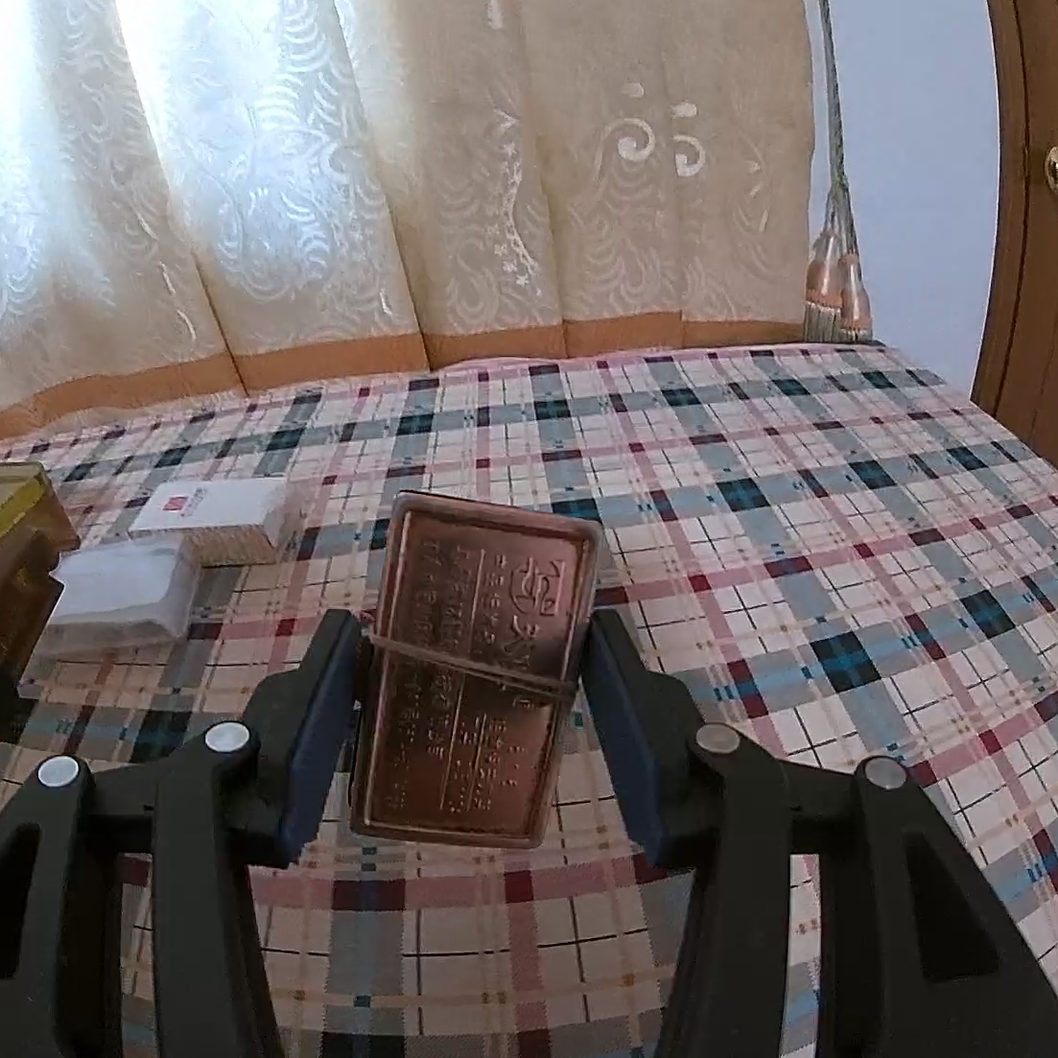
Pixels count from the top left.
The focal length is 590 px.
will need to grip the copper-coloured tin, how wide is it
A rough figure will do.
approx. 4 cm
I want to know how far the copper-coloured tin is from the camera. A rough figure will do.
approx. 11 cm
